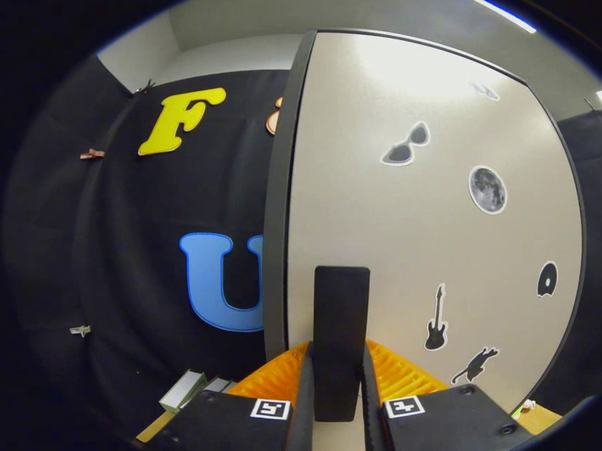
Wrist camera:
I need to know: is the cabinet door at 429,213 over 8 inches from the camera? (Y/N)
N
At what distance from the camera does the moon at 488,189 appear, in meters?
0.14 meters
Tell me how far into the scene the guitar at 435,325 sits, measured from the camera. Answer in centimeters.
13 centimeters
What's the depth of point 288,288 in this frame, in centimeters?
15 centimeters
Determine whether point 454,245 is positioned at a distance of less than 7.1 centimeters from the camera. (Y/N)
N
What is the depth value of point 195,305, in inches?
21 inches
